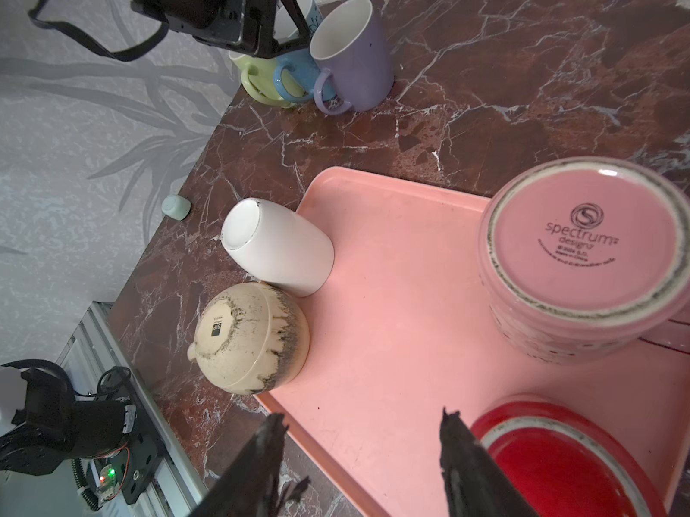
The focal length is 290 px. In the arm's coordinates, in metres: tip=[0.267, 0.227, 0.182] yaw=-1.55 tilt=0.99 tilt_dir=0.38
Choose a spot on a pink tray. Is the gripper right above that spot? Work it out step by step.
Pink tray: at (410, 352)
Where the gripper would land: (461, 416)
Offset right in the image ~ -0.038 m
Offset up in the image ~ 0.048 m
Image right, in the arm's axes = (cos(yaw), sin(yaw)) = (cos(-1.55), sin(-1.55)) = (0.021, -1.000)
Image up, in the arm's axes = (-sin(yaw), cos(yaw)) = (1.000, 0.021)
Move = offset right * image right + offset up * image up = -0.038 * (0.021, -1.000) + 0.048 * (1.000, 0.021) = (0.047, 0.039) m
Target = tip + move = (0.267, 0.227) + (0.047, 0.039) = (0.314, 0.266) m
Length of the move = sqrt(0.047**2 + 0.039**2) = 0.061 m
Lined up (within 0.02 m)? 0.061 >= 0.02, so no
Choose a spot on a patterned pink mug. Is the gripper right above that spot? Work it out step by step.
Patterned pink mug: at (594, 259)
Where the gripper would land: (461, 416)
Offset right in the image ~ 0.086 m
Offset up in the image ~ 0.061 m
Image right, in the arm's axes = (cos(yaw), sin(yaw)) = (cos(-1.55), sin(-1.55)) = (0.021, -1.000)
Image up, in the arm's axes = (-sin(yaw), cos(yaw)) = (1.000, 0.021)
Move = offset right * image right + offset up * image up = 0.086 * (0.021, -1.000) + 0.061 * (1.000, 0.021) = (0.063, -0.085) m
Target = tip + move = (0.267, 0.227) + (0.063, -0.085) = (0.330, 0.142) m
Length of the move = sqrt(0.063**2 + (-0.085)**2) = 0.106 m
Lined up (within 0.02 m)? 0.106 >= 0.02, so no
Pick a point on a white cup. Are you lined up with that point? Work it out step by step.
White cup: at (278, 246)
Where the gripper would land: (461, 416)
Offset right in the image ~ -0.135 m
Offset up in the image ~ 0.134 m
Image right, in the arm's axes = (cos(yaw), sin(yaw)) = (cos(-1.55), sin(-1.55)) = (0.021, -1.000)
Image up, in the arm's axes = (-sin(yaw), cos(yaw)) = (1.000, 0.021)
Move = offset right * image right + offset up * image up = -0.135 * (0.021, -1.000) + 0.134 * (1.000, 0.021) = (0.131, 0.138) m
Target = tip + move = (0.267, 0.227) + (0.131, 0.138) = (0.398, 0.365) m
Length of the move = sqrt(0.131**2 + 0.138**2) = 0.190 m
Lined up (within 0.02 m)? 0.190 >= 0.02, so no
